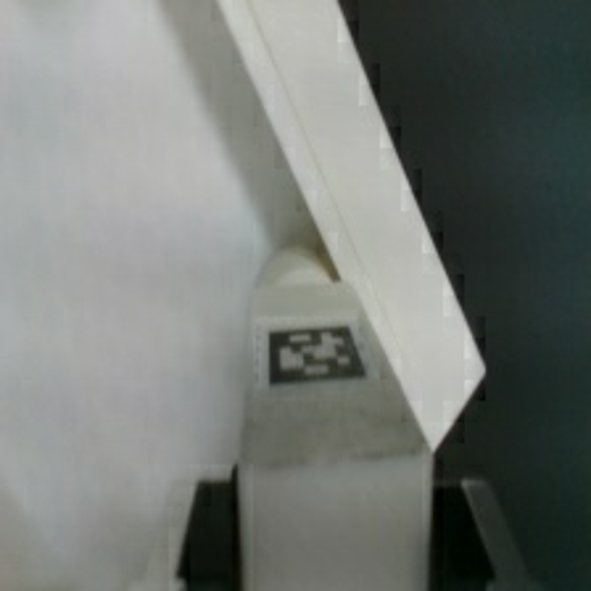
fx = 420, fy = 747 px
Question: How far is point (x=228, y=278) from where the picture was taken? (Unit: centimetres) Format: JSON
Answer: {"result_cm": 15.5}

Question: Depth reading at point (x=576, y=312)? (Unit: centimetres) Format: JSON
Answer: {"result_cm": 17.5}

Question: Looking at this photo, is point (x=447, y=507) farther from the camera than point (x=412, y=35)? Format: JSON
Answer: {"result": false}

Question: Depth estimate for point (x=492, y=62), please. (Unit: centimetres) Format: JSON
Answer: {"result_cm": 15.8}

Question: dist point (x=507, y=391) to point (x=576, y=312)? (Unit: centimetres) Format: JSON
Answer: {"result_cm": 3.4}

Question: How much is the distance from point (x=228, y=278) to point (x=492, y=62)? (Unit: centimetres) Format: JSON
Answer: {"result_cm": 10.9}

